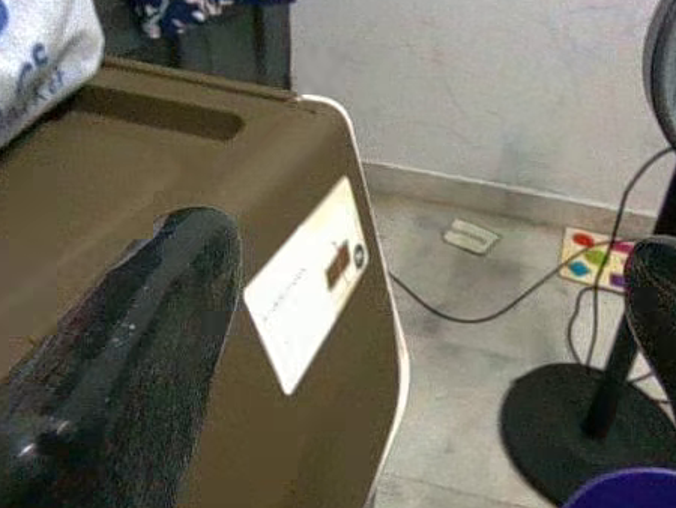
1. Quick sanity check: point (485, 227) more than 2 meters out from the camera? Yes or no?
no
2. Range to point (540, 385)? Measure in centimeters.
Around 102.2 centimeters.
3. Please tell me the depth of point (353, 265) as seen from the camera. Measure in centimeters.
Looks like 30.6 centimeters.
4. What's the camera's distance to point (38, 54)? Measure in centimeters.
26.0 centimeters.
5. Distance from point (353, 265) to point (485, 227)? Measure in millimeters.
It comes to 1149 millimeters.
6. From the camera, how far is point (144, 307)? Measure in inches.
The depth is 2.8 inches.
